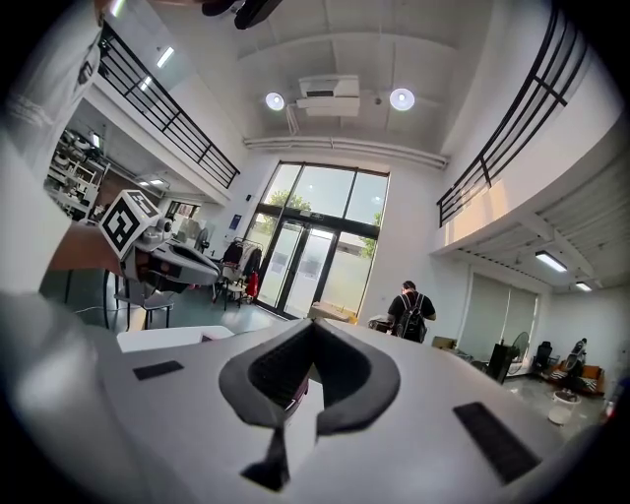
Prompt: Estimate how far from the lens the backpack at (409, 315) is. Use m.
Response: Looks like 1.40 meters.

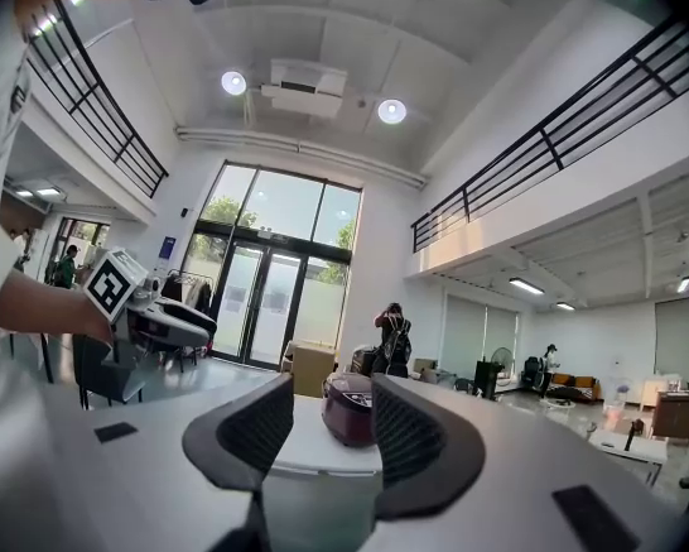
Prompt: Estimate how far from the lens the surface at (254, 169) is. Use m.
Response: Looks like 4.13 meters.

